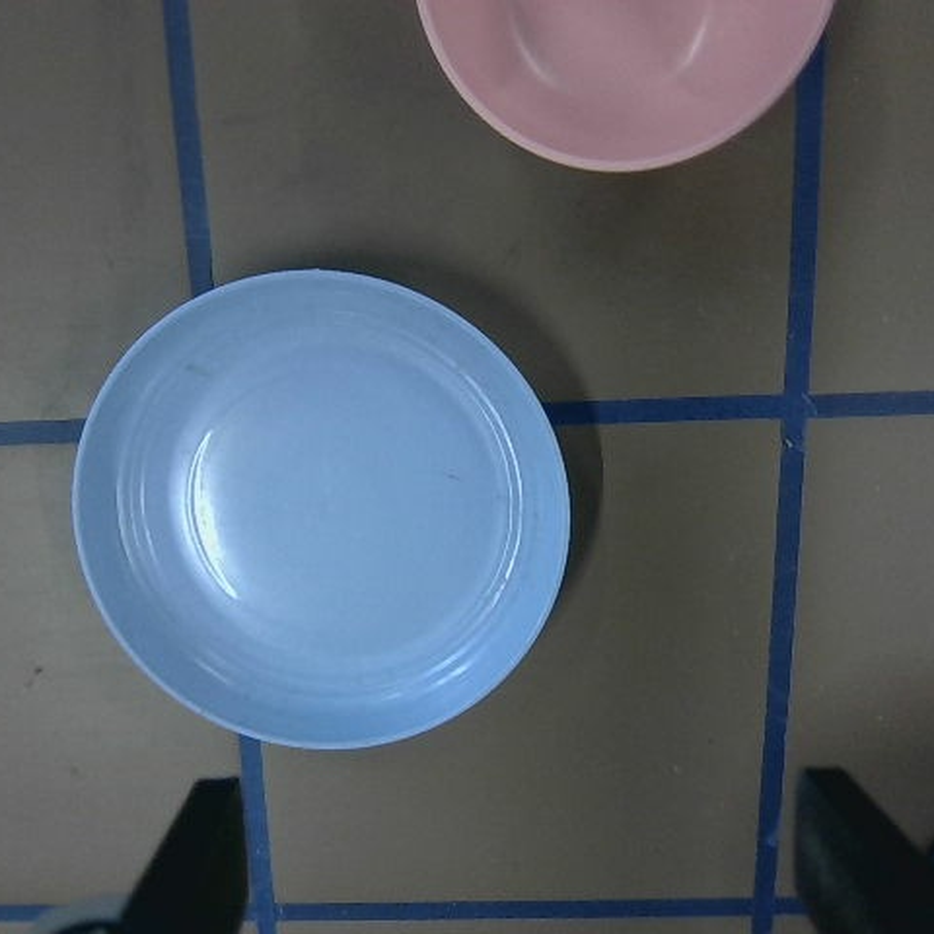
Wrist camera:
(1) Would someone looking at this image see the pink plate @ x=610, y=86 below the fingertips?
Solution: no
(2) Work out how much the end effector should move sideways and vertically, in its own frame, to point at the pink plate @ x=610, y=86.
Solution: 4.8 cm to the right, 17.8 cm up
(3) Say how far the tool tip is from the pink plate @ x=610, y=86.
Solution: approx 27.0 cm
